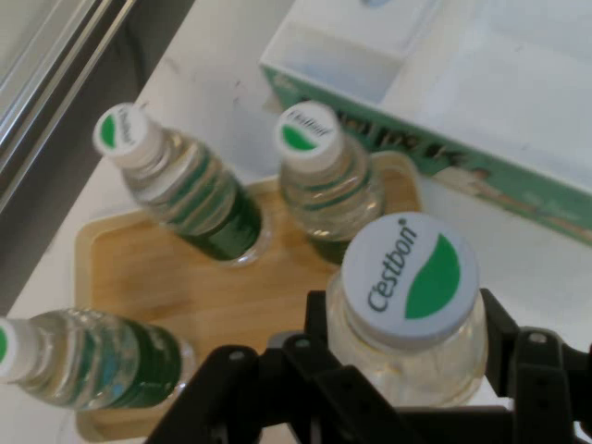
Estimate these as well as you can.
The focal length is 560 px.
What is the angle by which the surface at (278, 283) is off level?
0°
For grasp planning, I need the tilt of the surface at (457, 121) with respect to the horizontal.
1°
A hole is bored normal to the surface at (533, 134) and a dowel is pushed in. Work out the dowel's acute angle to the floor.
90°
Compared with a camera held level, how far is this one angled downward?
66°
